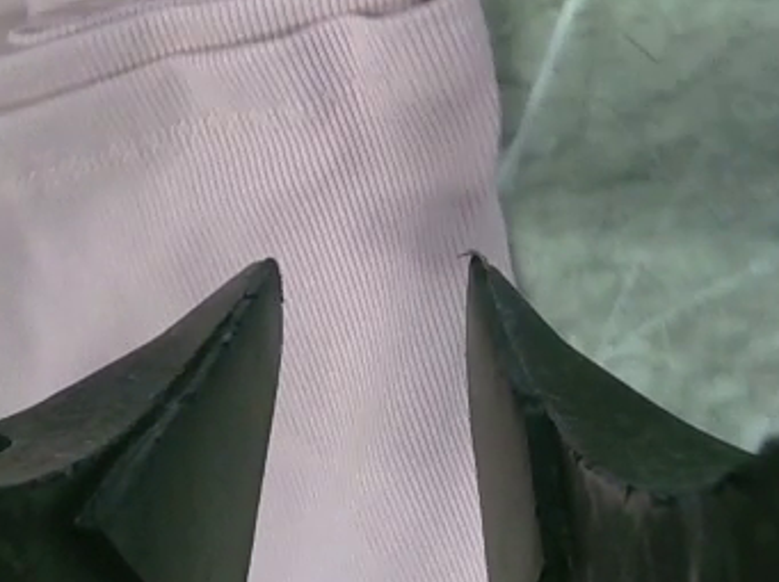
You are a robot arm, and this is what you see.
gripper tip distance to the cloth at (21, 55) (cm): 8.9
